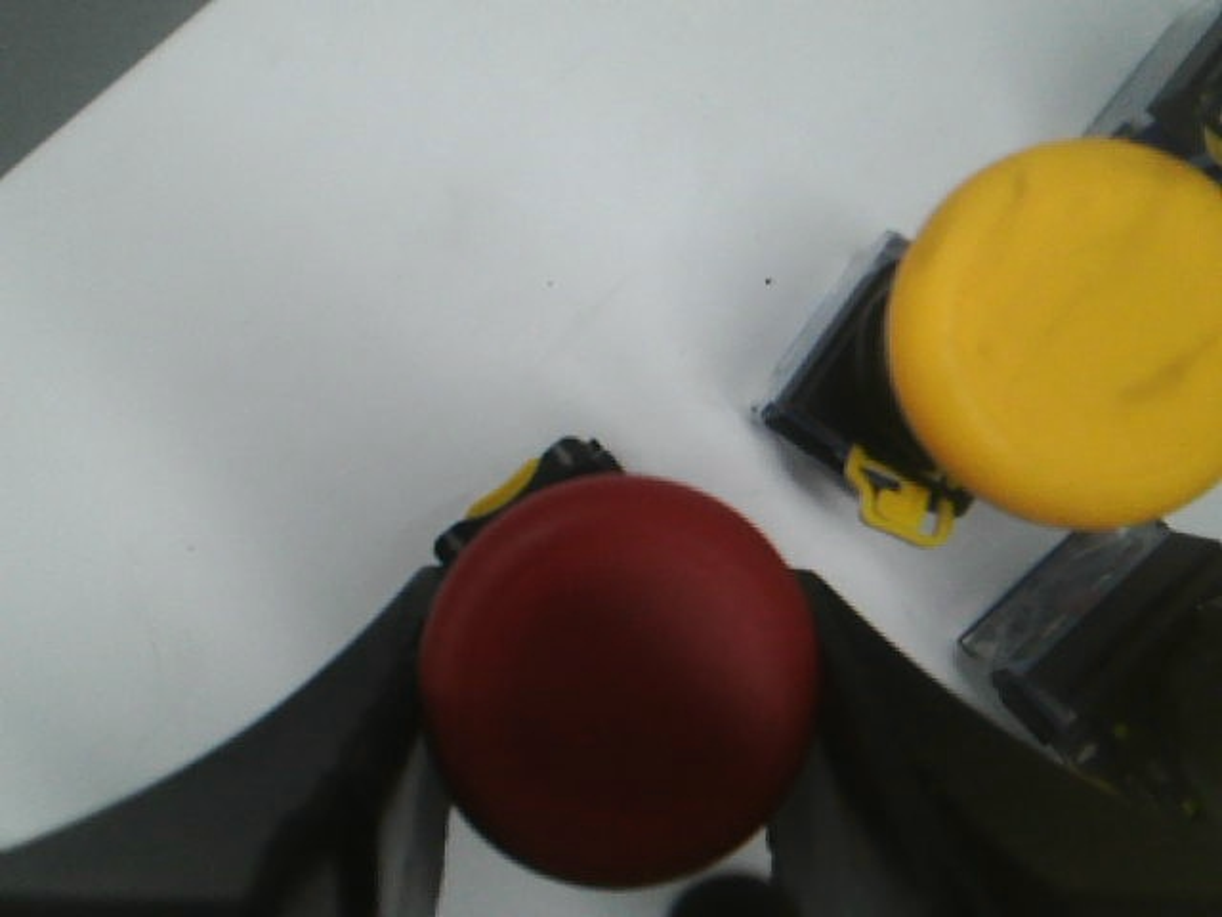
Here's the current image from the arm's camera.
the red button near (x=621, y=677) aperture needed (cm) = 4.0
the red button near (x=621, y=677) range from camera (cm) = 9.1
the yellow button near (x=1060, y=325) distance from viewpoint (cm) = 9.0
